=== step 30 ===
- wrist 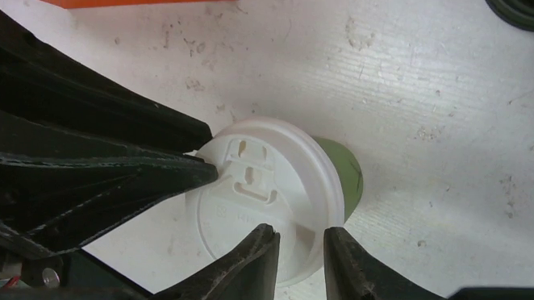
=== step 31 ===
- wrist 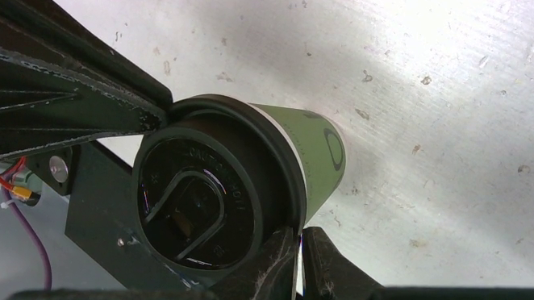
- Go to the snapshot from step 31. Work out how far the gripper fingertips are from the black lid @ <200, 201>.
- Around 4.5 cm to the black lid @ <200, 201>.
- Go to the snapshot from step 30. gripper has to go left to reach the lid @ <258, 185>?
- yes
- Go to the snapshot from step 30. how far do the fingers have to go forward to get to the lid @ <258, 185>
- 2.6 cm from the fingertips.
